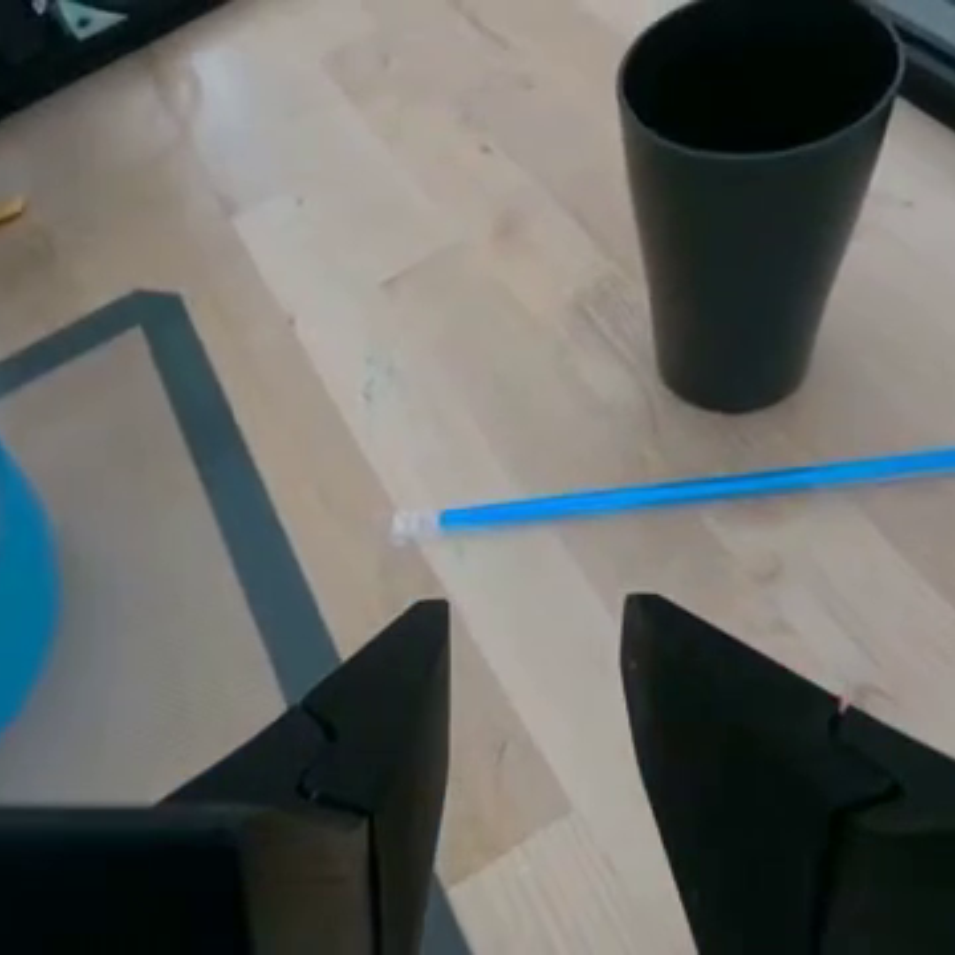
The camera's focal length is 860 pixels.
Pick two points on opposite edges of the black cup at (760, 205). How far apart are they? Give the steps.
Physical span: about 6.4 cm
Edge pixels: (635, 205), (860, 205)
Span in pixels = 860 - 635 = 225 px
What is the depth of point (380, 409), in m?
0.372
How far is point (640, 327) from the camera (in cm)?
36.3
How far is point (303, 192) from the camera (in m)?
0.460
